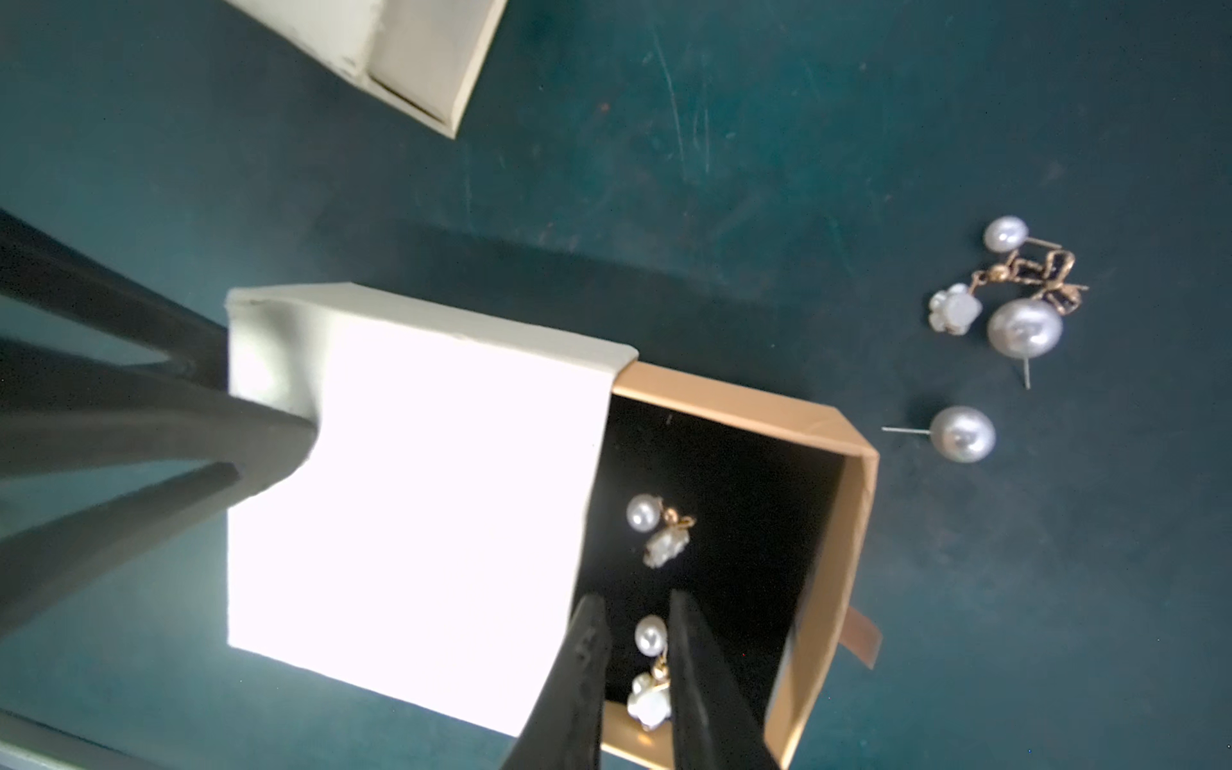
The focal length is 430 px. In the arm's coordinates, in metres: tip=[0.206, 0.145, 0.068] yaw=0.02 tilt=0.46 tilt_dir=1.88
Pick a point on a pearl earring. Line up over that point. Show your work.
Pearl earring: at (960, 431)
Spot straight below the gripper: (649, 508)
Error right in the image ≈ 0.112 m
Error up in the image ≈ 0.034 m
Image right, in the arm's axes = (cos(yaw), sin(yaw)) = (cos(0.02), sin(0.02)) = (1.000, 0.020)
Image up, in the arm's axes = (-sin(yaw), cos(yaw)) = (-0.020, 1.000)
Move = error right · image right + error up · image up = 0.112 · (1.000, 0.020) + 0.034 · (-0.020, 1.000) = (0.111, 0.036) m
Goal = tip + move = (0.206, 0.145) + (0.111, 0.036) = (0.317, 0.181) m
Length of the move = √(0.111² + 0.036²) = 0.117 m
Lined up before moving (within 0.02 m)? 0.117 ≥ 0.02, so no
